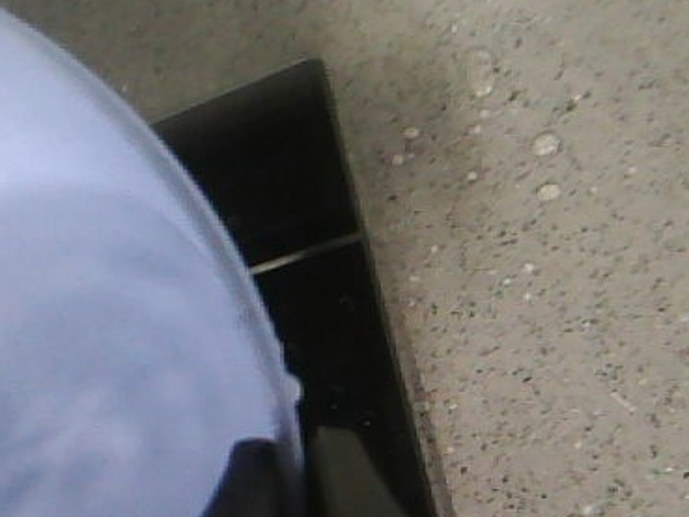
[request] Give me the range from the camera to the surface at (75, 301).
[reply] 6.4 inches
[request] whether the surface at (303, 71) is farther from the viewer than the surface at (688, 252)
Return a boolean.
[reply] true
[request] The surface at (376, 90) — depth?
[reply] 15.3 inches
